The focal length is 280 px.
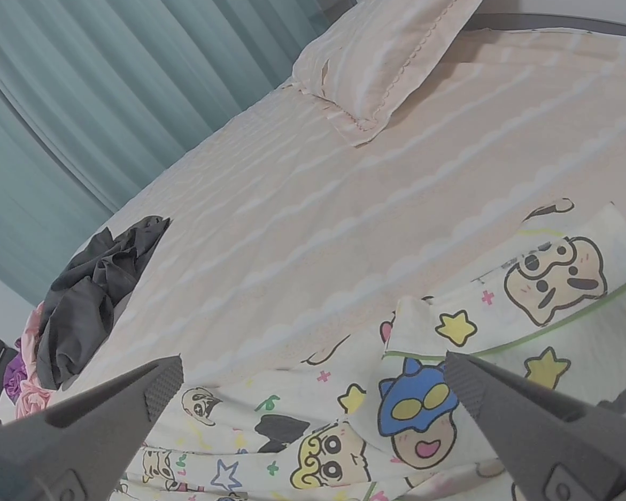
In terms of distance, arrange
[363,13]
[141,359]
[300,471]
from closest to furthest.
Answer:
[300,471] < [141,359] < [363,13]

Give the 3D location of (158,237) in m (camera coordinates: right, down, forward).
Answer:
(-0.334, -0.024, 0.550)

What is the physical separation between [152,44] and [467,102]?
4.868 feet

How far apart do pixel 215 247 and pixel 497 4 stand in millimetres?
664

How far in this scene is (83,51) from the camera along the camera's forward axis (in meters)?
0.923

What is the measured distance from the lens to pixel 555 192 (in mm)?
167

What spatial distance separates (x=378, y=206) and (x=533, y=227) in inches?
5.73

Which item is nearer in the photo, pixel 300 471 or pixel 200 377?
pixel 300 471

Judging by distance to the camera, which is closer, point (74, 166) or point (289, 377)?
point (289, 377)

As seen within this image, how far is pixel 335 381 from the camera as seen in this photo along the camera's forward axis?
16.1 centimetres

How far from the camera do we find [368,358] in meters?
0.162

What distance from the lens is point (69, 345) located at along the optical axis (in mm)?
363

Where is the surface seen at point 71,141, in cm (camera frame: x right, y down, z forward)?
(-138.1, -58.8, 117.8)

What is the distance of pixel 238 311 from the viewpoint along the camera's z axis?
0.884ft

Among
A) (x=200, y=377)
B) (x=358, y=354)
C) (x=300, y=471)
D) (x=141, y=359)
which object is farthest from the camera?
(x=141, y=359)

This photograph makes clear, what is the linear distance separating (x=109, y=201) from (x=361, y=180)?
5.749 feet

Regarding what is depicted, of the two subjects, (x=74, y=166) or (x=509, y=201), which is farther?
(x=74, y=166)

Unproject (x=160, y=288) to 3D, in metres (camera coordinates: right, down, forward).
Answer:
(-0.233, 0.062, 0.392)

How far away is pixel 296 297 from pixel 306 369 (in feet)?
0.246

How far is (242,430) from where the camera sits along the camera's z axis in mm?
172

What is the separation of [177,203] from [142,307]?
347 millimetres

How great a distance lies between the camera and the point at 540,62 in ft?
0.835

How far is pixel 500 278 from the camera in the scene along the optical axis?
136 millimetres
